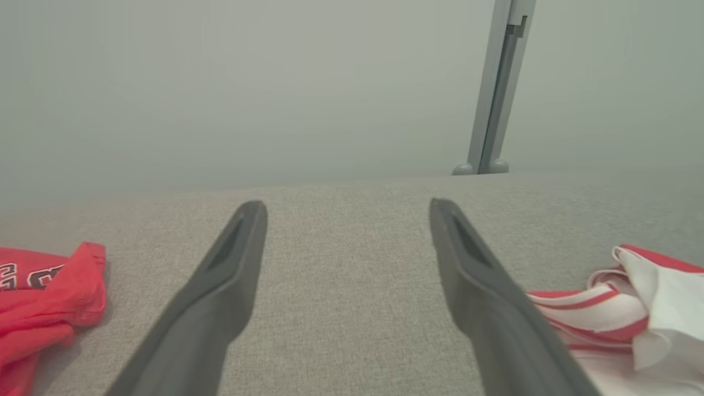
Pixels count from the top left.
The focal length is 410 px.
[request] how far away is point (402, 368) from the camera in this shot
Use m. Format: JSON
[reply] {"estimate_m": 0.232}
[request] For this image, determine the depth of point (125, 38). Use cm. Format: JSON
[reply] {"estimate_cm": 56.1}
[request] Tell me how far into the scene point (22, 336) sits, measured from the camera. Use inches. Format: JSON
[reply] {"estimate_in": 8.2}
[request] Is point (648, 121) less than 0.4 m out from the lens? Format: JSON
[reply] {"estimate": false}
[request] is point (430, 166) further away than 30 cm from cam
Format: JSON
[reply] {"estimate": true}
